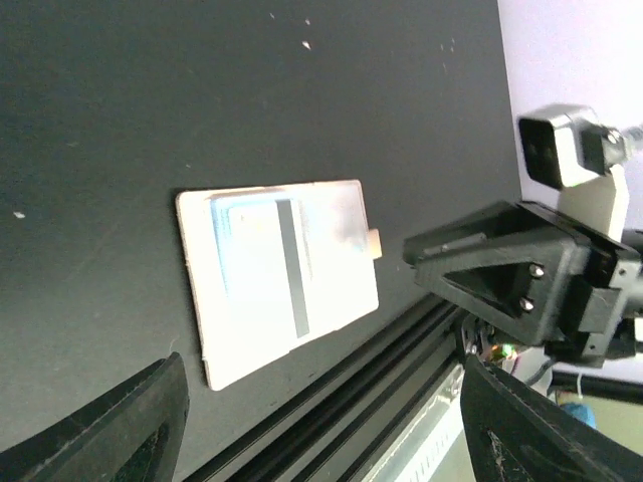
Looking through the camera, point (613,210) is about 21.2 cm away.
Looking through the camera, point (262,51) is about 24.5 cm away.
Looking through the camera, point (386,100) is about 35.3 cm away.
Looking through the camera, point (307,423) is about 26.8 cm away.
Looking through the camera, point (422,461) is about 36.4 cm away.
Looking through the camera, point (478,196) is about 51.4 cm away.
